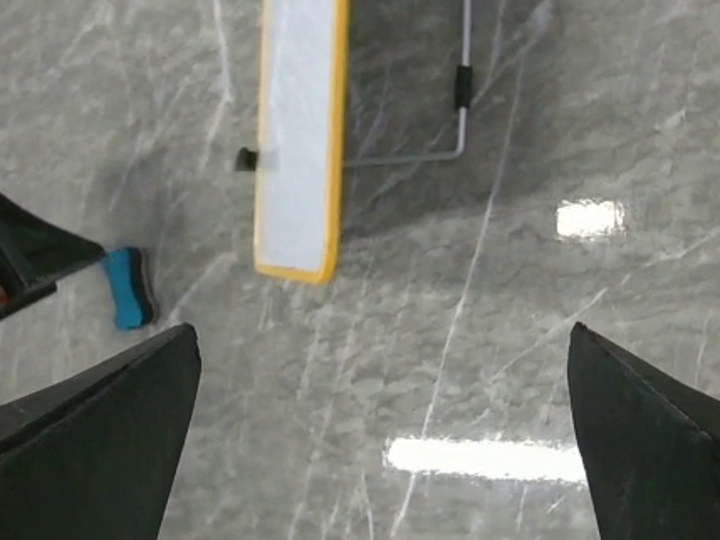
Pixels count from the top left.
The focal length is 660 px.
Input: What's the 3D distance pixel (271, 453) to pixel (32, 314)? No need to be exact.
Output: approx. 35 cm
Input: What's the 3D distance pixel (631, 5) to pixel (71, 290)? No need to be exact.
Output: approx. 56 cm
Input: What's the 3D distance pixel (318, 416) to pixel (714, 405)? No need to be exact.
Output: approx. 41 cm
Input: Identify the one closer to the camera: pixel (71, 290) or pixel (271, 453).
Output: pixel (271, 453)
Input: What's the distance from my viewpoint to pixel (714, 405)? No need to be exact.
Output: approx. 10 cm
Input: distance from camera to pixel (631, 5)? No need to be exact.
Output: approx. 36 cm
